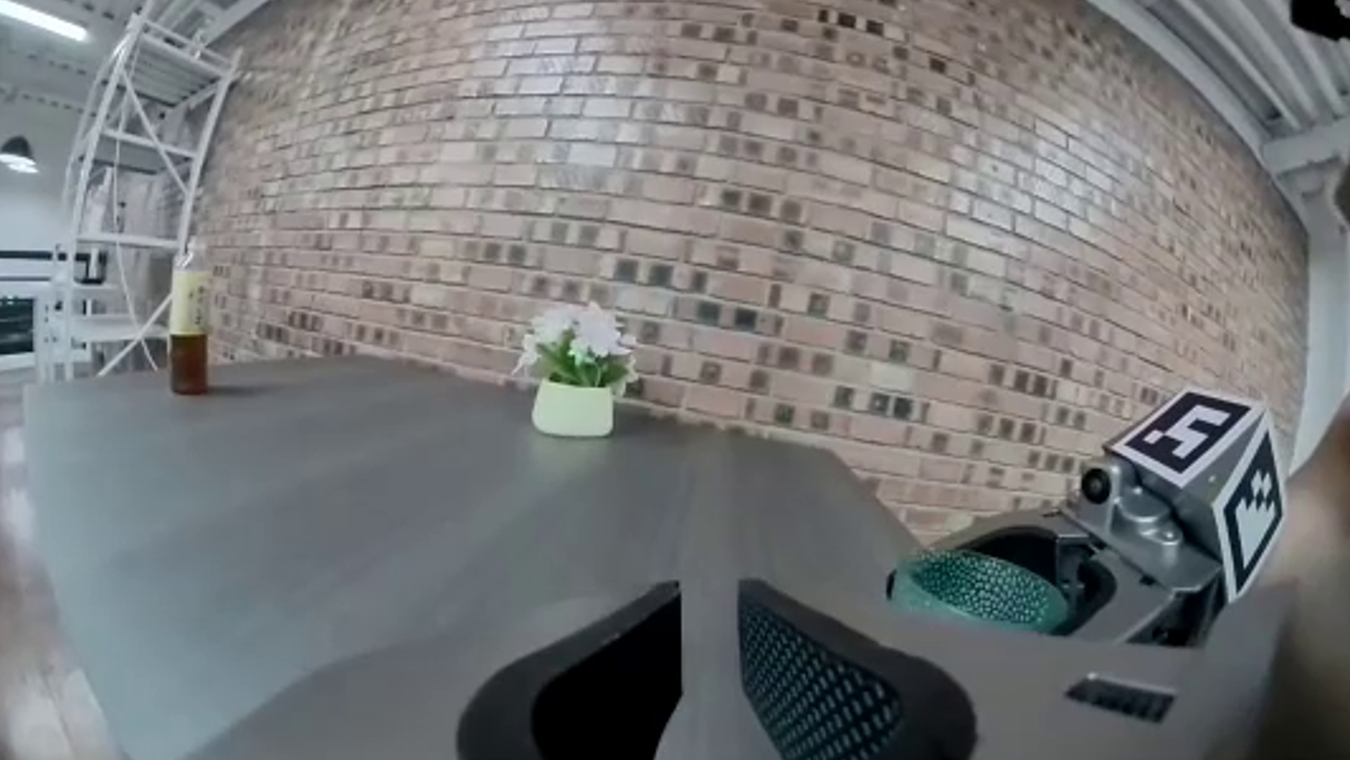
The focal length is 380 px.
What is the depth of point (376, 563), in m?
0.191
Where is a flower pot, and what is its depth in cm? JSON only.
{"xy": [568, 411], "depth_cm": 53.9}
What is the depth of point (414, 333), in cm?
78.4
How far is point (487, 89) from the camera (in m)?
0.714
